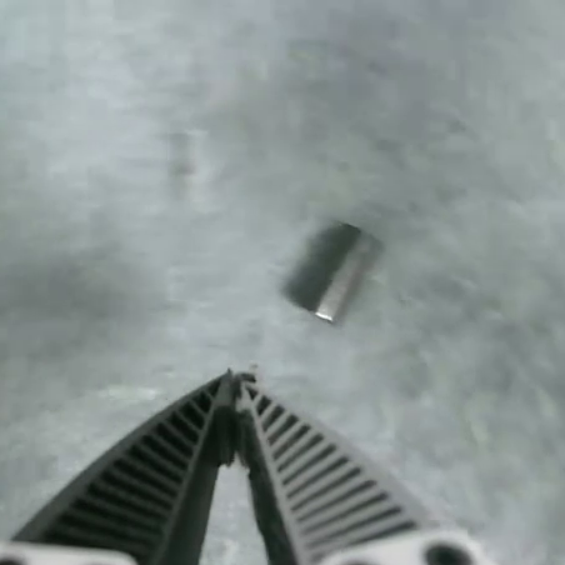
The object referred to as the sleeve is roughly 35 mm long.
Width-wise, the sleeve comes in at 24 mm.
